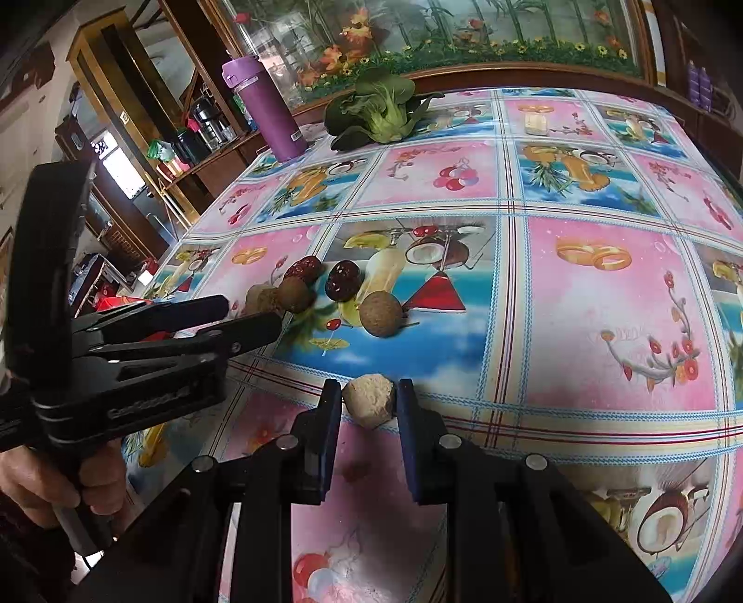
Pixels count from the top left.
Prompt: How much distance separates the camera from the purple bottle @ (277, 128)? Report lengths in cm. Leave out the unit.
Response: 38.9

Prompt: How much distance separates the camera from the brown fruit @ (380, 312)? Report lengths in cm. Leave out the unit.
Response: 13.9

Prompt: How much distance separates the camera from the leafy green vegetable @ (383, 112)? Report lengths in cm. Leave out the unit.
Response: 28.2

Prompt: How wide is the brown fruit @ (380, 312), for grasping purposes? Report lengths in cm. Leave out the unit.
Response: 2.3

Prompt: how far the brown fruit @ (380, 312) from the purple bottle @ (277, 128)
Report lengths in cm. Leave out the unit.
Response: 42.8

